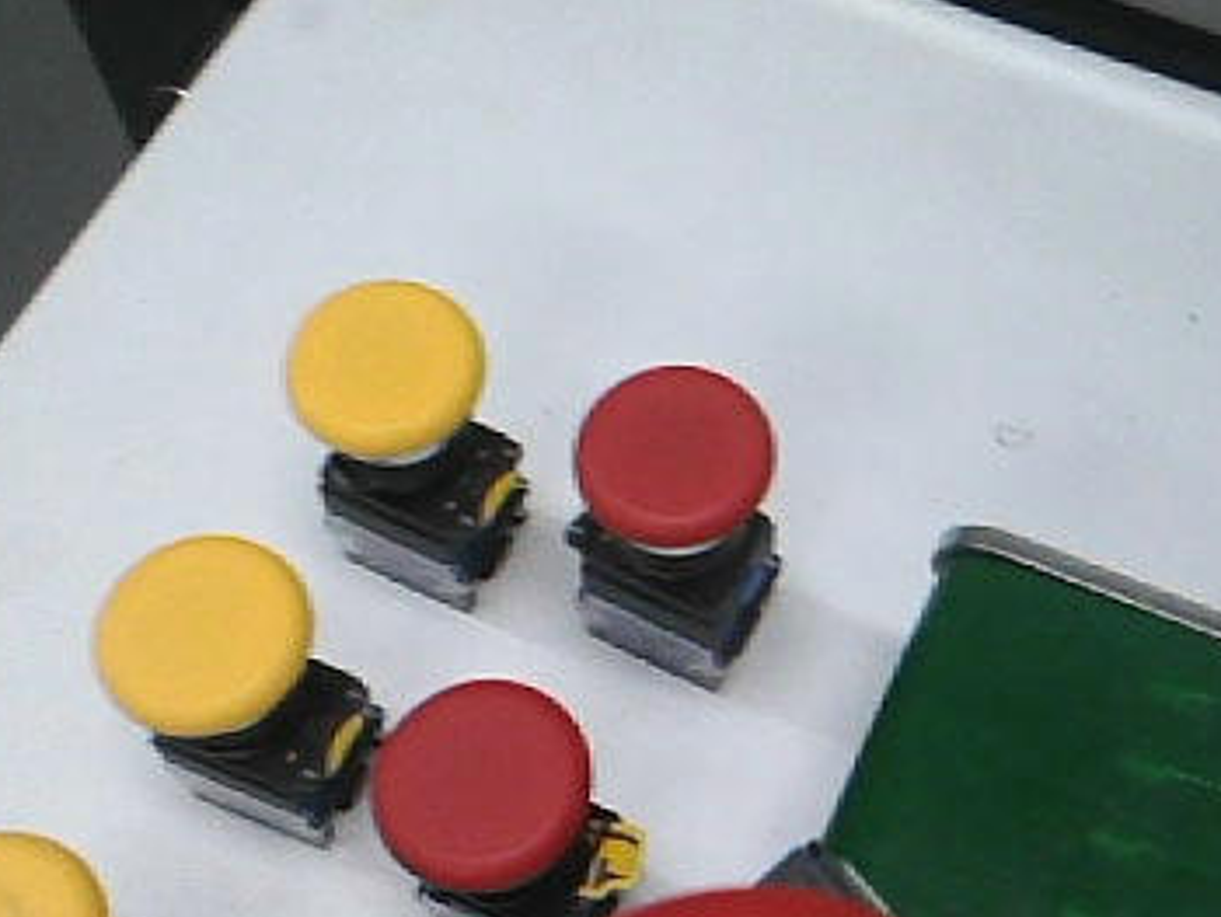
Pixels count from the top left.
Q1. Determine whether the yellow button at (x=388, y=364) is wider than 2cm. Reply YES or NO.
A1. YES

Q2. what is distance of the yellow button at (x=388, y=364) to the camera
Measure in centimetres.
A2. around 32.4cm

